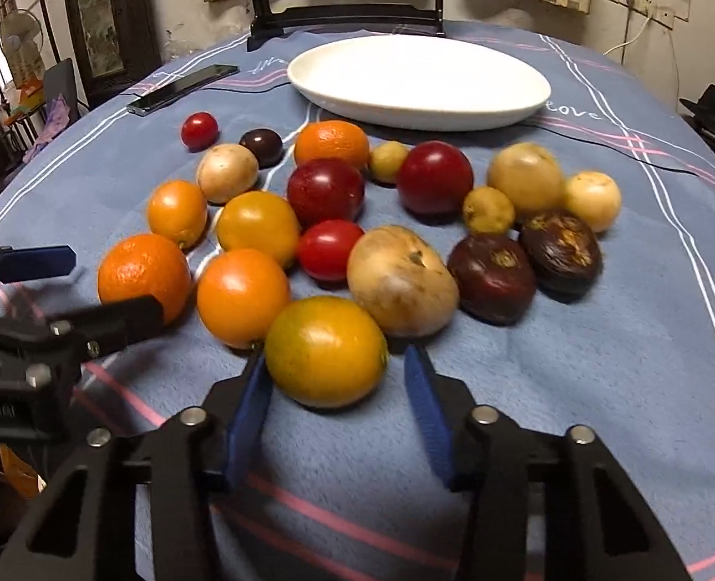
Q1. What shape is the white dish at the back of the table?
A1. The white dish looks oval from this angle.

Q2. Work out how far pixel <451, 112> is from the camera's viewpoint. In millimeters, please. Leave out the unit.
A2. 195

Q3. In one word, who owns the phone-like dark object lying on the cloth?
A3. Unknown

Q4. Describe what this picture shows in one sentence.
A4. Black gripper jaws reach toward an assortment of round fruits on a table covered with a blue cloth, with a white dish behind them.

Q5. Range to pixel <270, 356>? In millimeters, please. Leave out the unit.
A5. 104

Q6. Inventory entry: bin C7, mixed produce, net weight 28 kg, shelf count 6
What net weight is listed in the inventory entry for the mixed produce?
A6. 28 kg

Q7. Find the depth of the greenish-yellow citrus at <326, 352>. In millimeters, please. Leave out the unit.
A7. 97

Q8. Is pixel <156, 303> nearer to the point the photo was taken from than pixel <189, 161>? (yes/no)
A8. Yes

